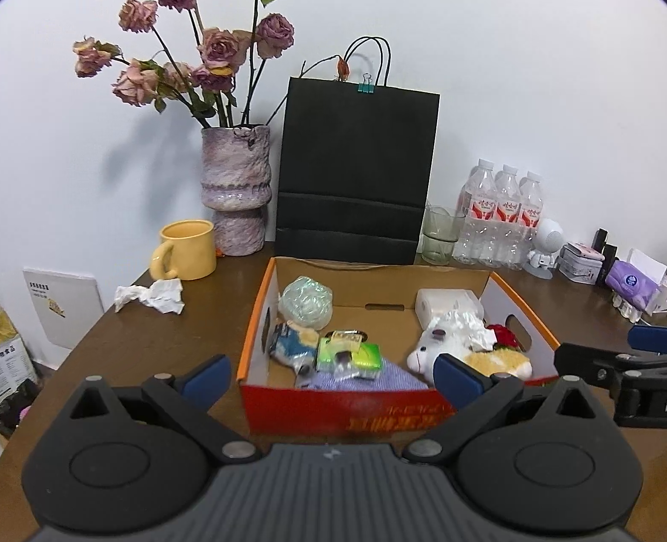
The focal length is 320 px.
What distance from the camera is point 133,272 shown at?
72.6 cm

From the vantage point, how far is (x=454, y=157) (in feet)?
1.962

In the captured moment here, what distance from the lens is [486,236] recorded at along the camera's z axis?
0.613 metres

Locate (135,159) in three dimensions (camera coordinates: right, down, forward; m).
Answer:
(-0.458, -0.260, 0.600)

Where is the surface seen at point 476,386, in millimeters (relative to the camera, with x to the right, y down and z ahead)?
(50, 40, 97)

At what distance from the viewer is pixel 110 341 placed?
33.2cm

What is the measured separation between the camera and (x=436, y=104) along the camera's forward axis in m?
0.446

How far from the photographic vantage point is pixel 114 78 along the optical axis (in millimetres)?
508

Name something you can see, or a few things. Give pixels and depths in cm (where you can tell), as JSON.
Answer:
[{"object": "green pack", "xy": [350, 355], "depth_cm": 31.0}, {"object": "open cardboard box", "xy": [522, 311], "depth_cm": 36.0}, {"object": "yellow mug", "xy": [188, 255], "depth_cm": 46.8}, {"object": "plush cow", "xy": [467, 351], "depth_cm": 30.1}, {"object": "glass", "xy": [441, 234]}, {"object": "crumpled tissue", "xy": [152, 296], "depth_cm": 40.7}]

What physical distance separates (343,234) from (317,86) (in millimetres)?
260

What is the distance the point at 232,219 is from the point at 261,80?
28.5 centimetres

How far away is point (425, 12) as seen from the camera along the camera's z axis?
1.505ft

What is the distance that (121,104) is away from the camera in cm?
54.0

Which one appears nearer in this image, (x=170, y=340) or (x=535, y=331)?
(x=535, y=331)

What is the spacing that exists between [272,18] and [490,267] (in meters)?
0.636

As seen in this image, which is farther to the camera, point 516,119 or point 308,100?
point 516,119

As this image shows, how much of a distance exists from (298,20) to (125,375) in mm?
656

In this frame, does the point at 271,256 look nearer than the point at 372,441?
No
